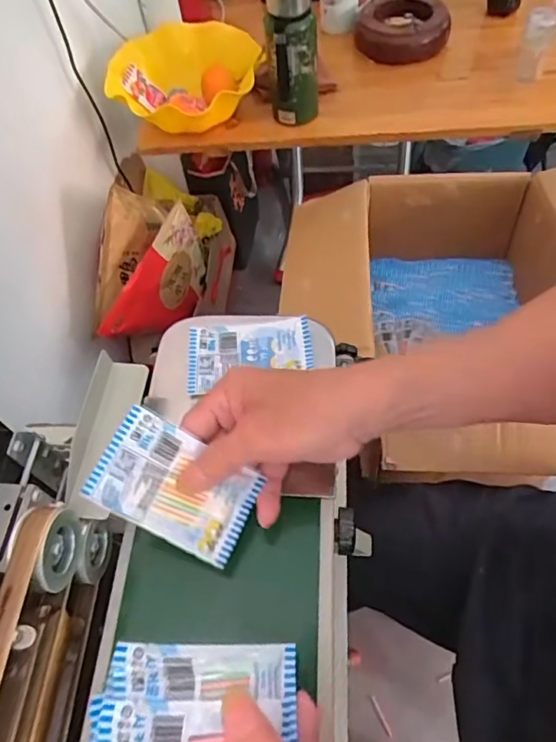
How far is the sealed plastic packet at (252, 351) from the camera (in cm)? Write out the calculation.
Edges: (187, 363), (312, 350)
Physical span ≈ 10.6 cm
Span in pixels = √((312 - 187)² + (363 - 350)²) = 126 px
Focal length ≈ 530 px
Depth = focal length · physical span / span in pixels = 530 · 10.6 / 126 = 44.6 cm
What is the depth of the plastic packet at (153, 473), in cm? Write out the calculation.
Edges: (105, 447), (244, 527)
Physical span ≈ 10.5 cm
Span in pixels = √((244 - 105)² + (527 - 447)²) = 160 px
Depth = focal length · physical span / span in pixels = 530 · 10.5 / 160 = 34.8 cm
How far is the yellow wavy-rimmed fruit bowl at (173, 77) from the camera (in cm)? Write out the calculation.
Edges: (105, 75), (255, 75)
Physical span ≈ 25.6 cm
Span in pixels = 255 - 105 = 150 px
Depth = focal length · physical span / span in pixels = 530 · 25.6 / 150 = 90.5 cm
